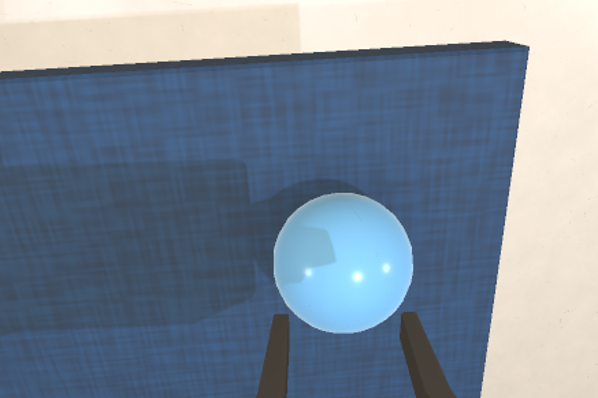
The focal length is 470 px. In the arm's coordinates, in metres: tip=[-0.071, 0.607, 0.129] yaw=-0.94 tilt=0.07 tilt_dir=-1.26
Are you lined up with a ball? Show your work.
Ball: pixel (342, 263)
Where the gripper would land: (322, 218)
Gap right in the image ≈ 0.007 m
Gap up in the image ≈ -0.013 m
Image right, in the arm's axes = (cos(yaw), sin(yaw)) = (cos(-0.94), sin(-0.94)) = (0.590, -0.808)
Image up, in the arm's axes = (-sin(yaw), cos(yaw)) = (0.808, 0.590)
Move = gap right × image right + gap up × image up = 0.007 × (0.590, -0.808) + (-0.013) × (0.808, 0.590) = (-0.006, -0.013) m
New position = tip + move = (-0.071, 0.607) + (-0.006, -0.013) = (-0.077, 0.594) m
Distance to move = √((-0.006)² + (-0.013)²) = 0.014 m
Lined up (within 0.02 m)? 0.014 < 0.02, so yes
